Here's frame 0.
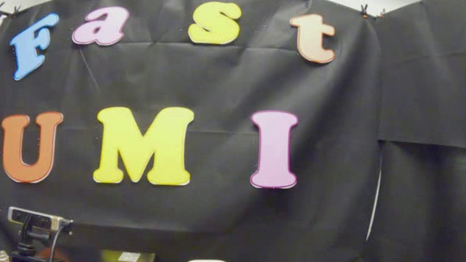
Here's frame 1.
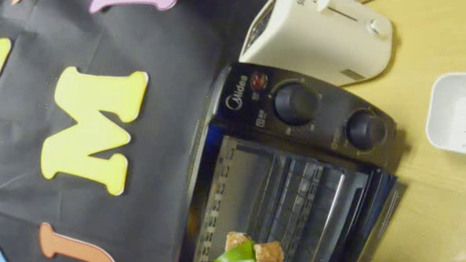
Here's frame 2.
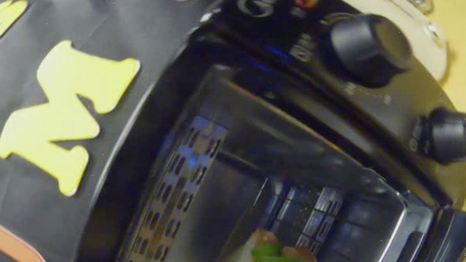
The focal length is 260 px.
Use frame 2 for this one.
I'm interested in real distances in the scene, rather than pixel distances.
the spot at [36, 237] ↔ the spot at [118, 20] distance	603 millimetres.
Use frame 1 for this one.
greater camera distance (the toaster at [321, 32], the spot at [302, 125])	The toaster at [321, 32].
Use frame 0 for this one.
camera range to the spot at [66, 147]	775 millimetres.
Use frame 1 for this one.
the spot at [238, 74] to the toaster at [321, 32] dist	140 millimetres.
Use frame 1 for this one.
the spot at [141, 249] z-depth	577 millimetres.
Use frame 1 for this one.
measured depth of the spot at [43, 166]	570 millimetres.
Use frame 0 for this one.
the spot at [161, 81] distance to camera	858 millimetres.
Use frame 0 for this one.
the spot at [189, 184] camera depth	812 millimetres.
